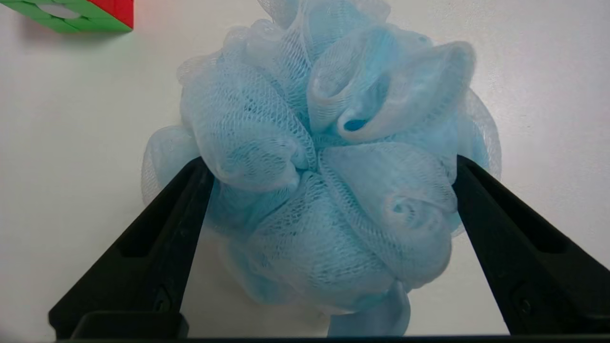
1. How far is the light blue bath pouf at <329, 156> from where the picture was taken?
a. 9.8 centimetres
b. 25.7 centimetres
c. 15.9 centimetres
a
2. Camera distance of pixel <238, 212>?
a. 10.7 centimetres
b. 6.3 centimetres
a
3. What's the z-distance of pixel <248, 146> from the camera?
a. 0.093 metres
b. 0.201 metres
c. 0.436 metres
a
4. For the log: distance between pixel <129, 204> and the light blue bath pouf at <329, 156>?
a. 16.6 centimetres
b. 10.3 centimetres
a
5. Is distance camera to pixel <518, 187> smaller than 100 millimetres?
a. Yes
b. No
b
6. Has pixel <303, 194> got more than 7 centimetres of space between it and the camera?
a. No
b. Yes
b
